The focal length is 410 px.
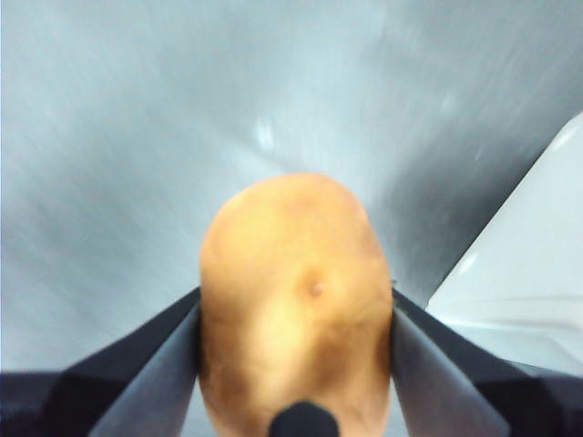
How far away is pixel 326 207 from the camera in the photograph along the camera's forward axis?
105mm

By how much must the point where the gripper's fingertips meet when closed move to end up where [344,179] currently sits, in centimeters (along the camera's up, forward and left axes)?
(5.9, 22.5, -4.0)

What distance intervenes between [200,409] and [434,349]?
0.276 metres

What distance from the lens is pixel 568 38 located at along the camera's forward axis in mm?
389

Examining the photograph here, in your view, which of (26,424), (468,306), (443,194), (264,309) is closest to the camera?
(26,424)

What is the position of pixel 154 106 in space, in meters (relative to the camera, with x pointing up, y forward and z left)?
(0.097, 0.362, 0.127)

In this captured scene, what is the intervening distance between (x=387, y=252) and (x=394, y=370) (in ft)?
0.776

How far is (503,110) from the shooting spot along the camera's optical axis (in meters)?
0.375

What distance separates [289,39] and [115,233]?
230 mm

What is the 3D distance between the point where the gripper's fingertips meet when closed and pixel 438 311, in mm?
191

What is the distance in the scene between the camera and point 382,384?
0.350 feet

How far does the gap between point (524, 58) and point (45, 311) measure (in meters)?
0.471

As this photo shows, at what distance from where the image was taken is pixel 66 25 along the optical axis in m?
0.370

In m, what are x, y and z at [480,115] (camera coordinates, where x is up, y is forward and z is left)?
(0.093, 0.374, -0.164)

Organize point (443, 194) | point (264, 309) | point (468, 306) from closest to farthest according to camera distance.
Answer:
1. point (264, 309)
2. point (468, 306)
3. point (443, 194)

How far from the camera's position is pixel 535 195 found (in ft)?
1.076

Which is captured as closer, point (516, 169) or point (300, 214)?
point (300, 214)

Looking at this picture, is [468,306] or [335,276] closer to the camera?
[335,276]

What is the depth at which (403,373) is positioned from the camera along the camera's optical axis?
0.110 metres

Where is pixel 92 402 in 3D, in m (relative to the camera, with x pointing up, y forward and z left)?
(-0.030, 0.065, 0.033)

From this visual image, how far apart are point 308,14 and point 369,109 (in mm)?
108

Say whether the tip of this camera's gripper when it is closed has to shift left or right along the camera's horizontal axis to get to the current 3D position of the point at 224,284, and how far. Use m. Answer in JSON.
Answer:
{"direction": "left", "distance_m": 0.017}

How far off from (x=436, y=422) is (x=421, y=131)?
1.026ft

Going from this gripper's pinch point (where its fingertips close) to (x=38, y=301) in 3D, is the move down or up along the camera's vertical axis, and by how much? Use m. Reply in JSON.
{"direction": "down", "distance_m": 0.041}

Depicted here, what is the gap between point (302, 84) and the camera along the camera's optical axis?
1.222 feet

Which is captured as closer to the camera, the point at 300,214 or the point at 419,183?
the point at 300,214

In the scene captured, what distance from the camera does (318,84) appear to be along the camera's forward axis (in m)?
0.373
